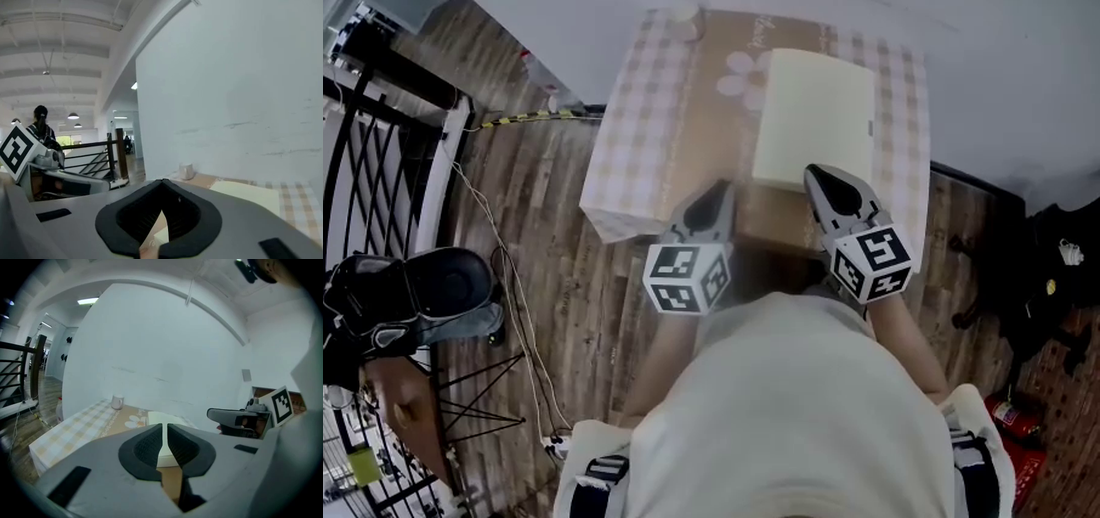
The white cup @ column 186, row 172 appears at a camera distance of 1.8 feet.
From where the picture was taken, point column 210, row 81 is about 1.8 feet away.
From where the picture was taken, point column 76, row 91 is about 12.7 feet away.
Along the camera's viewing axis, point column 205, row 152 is 2.0 feet out.
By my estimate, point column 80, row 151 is 6.4 feet from the camera.
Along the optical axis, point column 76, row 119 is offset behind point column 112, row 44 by 7.5 feet.
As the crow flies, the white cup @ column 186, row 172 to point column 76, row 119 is 20.5 feet.
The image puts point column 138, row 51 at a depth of 3.8 feet.
